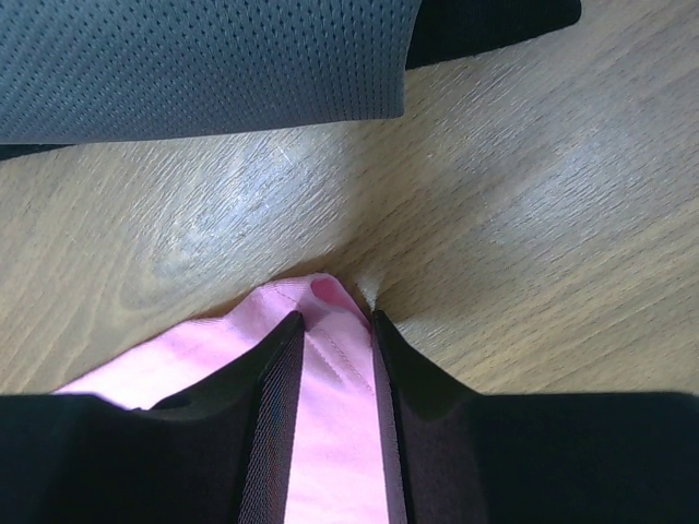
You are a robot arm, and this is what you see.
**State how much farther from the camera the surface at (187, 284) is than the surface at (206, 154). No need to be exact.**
With the surface at (206, 154) set to zero depth, the surface at (187, 284) sits at 0.02 metres.

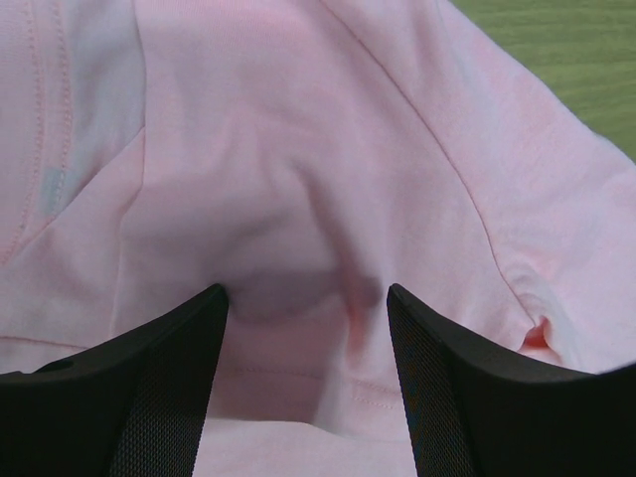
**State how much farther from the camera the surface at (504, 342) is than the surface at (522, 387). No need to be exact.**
With the surface at (522, 387) set to zero depth, the surface at (504, 342) sits at 0.12 metres.

